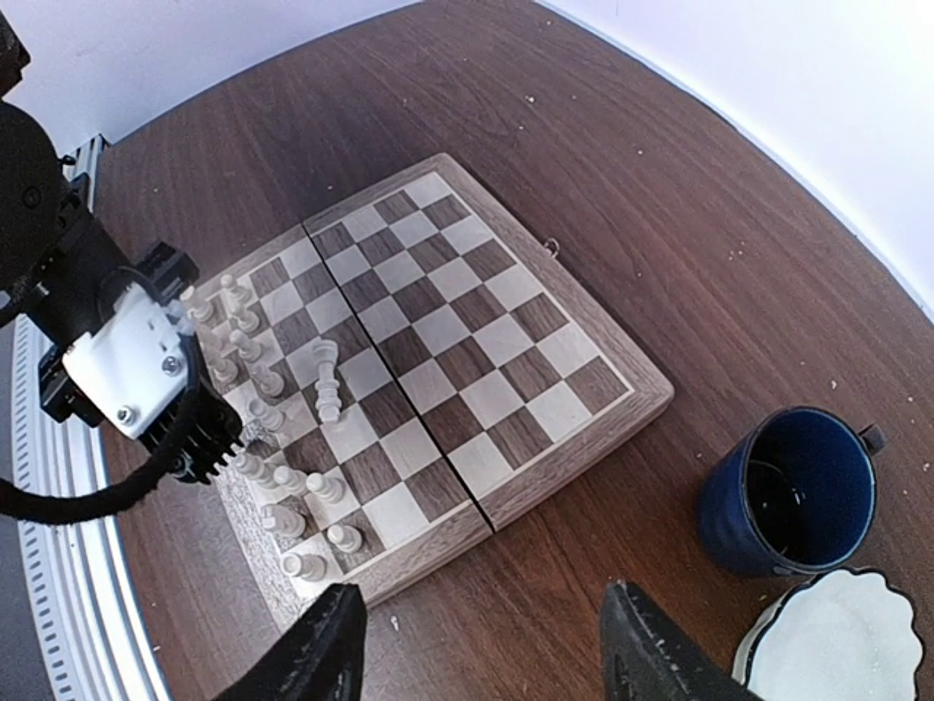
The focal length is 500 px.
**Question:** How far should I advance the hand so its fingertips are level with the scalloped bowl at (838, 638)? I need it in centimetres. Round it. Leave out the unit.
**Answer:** 5

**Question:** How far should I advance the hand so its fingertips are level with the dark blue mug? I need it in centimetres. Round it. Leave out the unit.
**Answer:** 14

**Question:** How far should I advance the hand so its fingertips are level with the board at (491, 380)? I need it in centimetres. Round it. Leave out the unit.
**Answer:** 22

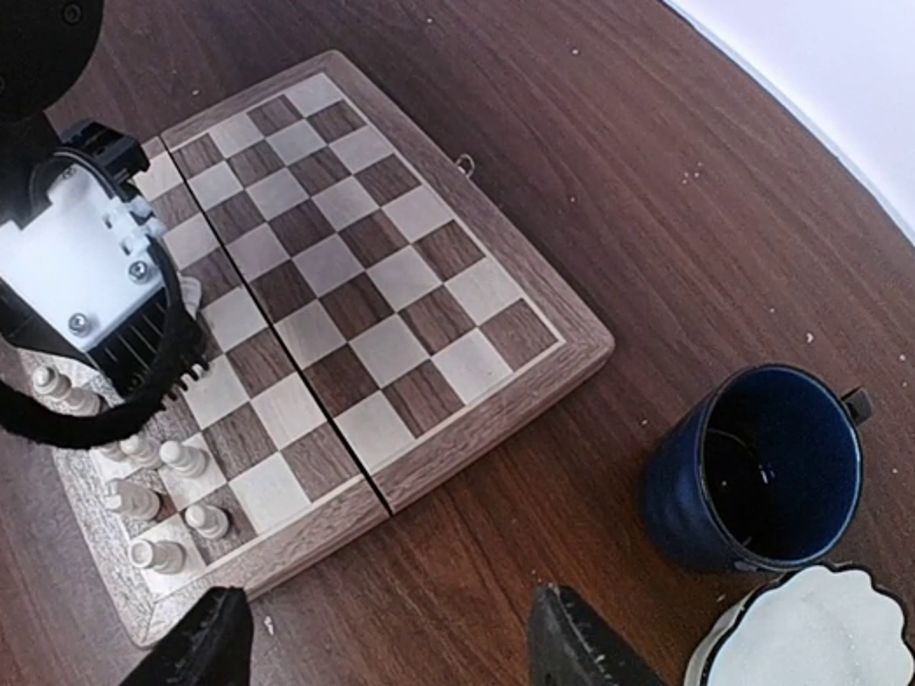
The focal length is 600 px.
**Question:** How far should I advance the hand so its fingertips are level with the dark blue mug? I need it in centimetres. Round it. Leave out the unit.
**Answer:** 14

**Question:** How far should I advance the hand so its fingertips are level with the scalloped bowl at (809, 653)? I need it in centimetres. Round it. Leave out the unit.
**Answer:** 5

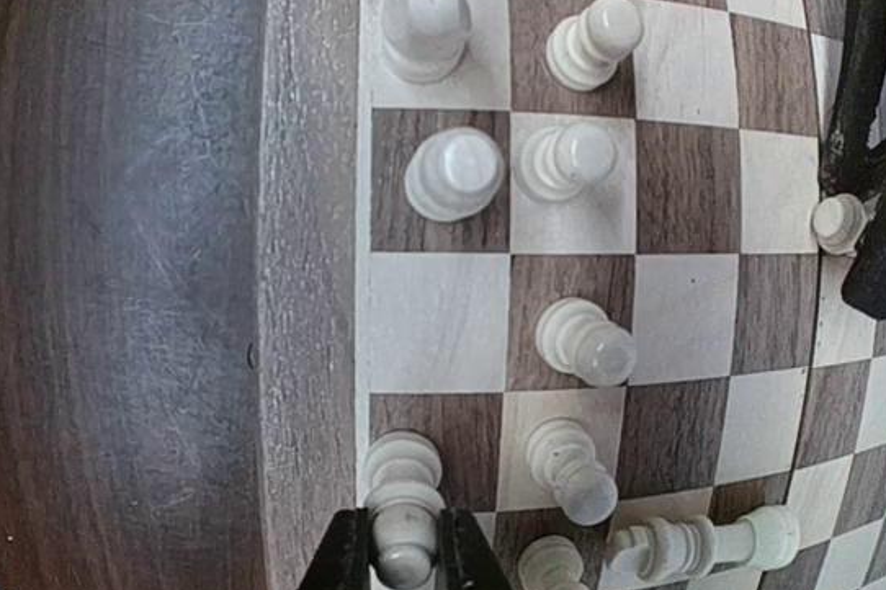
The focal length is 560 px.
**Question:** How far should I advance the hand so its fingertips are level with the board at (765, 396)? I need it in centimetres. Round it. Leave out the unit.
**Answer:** 3

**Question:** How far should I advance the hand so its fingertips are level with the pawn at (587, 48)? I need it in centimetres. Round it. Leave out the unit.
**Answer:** 4

